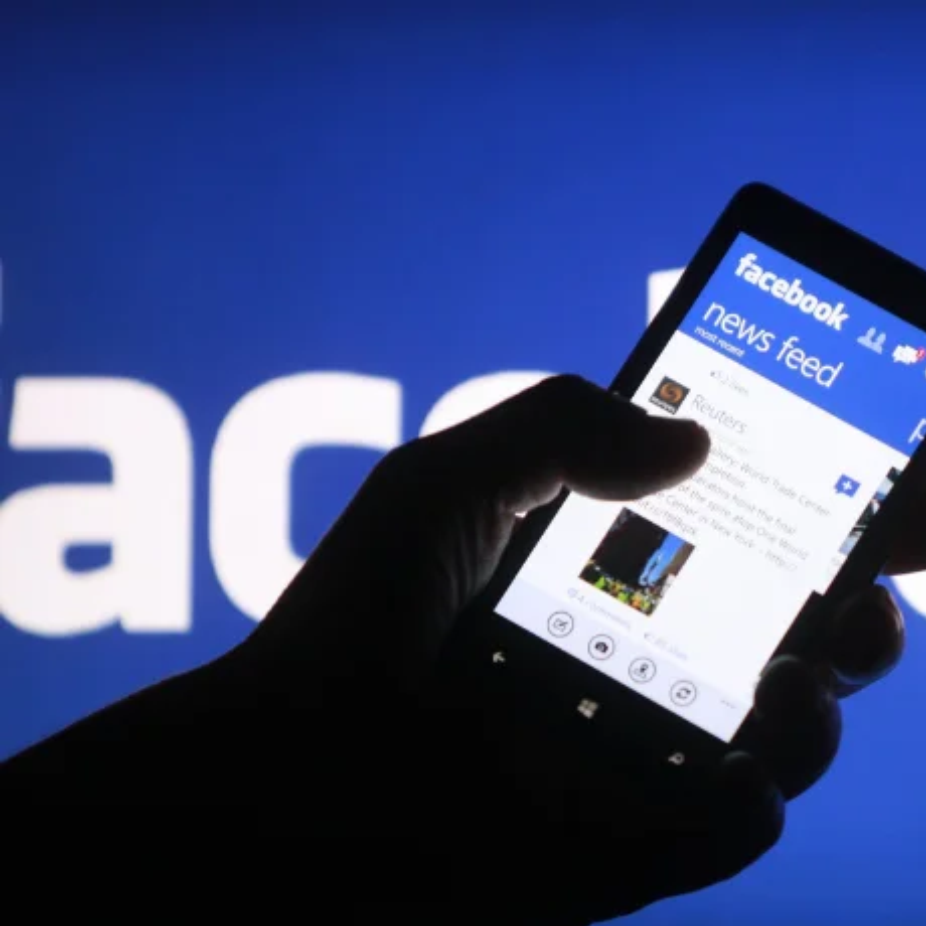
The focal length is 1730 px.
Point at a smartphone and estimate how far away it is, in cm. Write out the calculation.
Location: (765, 494)
Edge pixels: (560, 723), (910, 264)
Span in the image = √((910 - 560)² + (723 - 264)²) = 577 px
Actual span ≈ 12.3 cm
Depth = focal length · actual span / span in the image = 1730 · 12.3 / 577 = 36.9 cm
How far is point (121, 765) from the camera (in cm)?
35.6
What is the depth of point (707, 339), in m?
0.38
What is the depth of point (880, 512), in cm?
36.5
